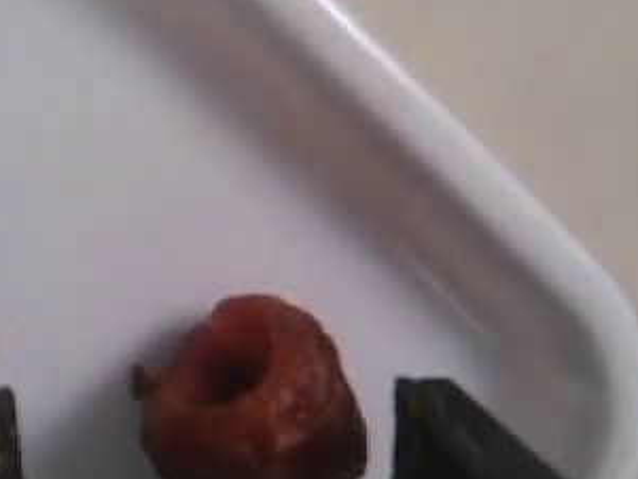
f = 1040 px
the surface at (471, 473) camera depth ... 0.096 meters.
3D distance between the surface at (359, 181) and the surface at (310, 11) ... 0.023 meters.
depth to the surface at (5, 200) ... 0.121 meters.
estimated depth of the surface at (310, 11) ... 0.120 meters.
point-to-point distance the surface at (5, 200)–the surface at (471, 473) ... 0.062 meters.
